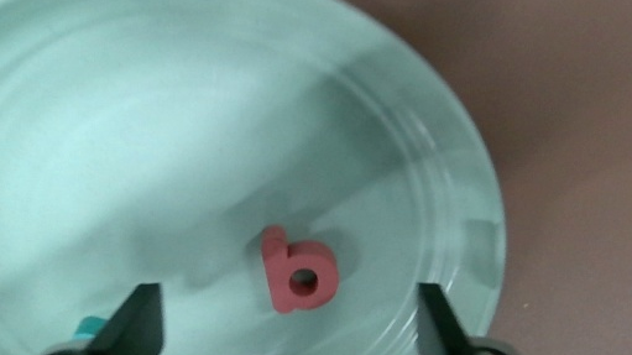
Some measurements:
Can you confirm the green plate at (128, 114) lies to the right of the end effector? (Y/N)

N

